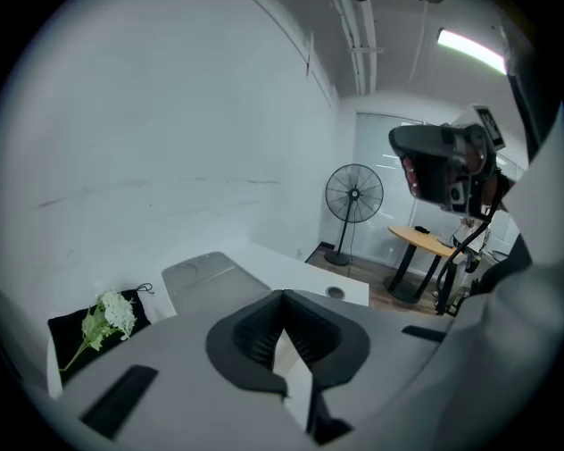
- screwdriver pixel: screwdriver not visible
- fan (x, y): (352, 198)
